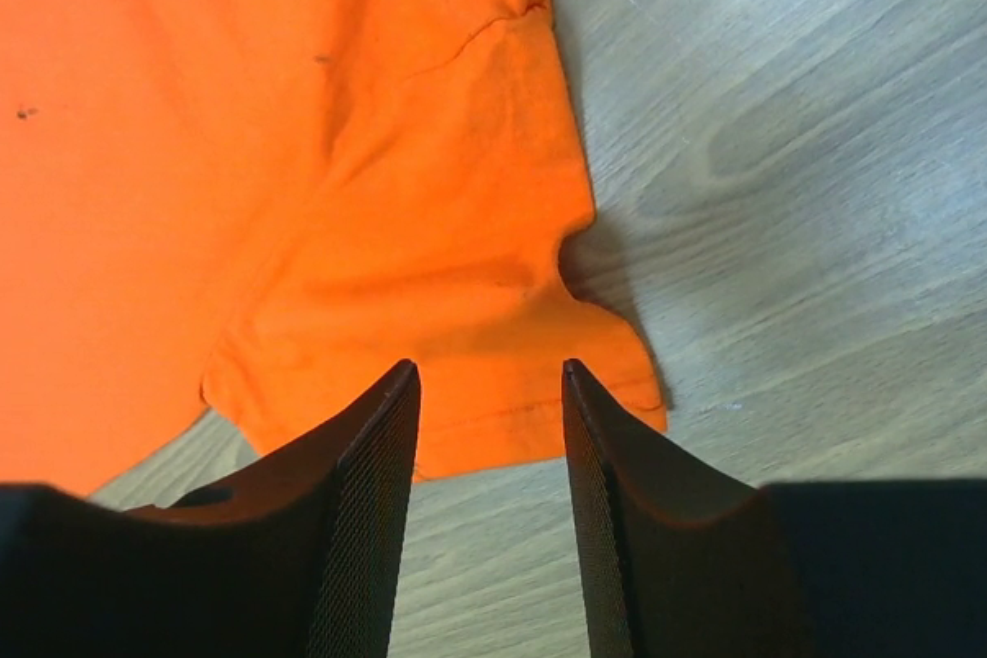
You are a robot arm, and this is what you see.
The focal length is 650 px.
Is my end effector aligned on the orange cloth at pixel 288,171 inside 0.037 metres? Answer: No.
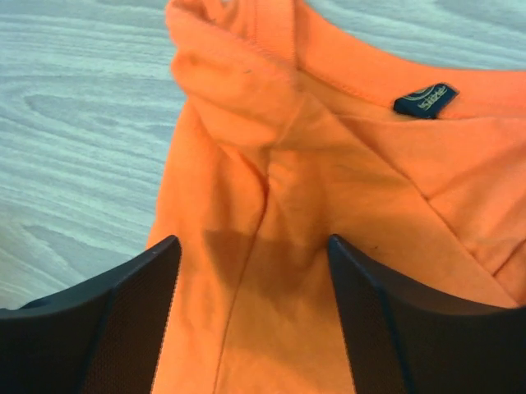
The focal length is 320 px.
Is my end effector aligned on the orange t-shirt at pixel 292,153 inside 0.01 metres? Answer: No.
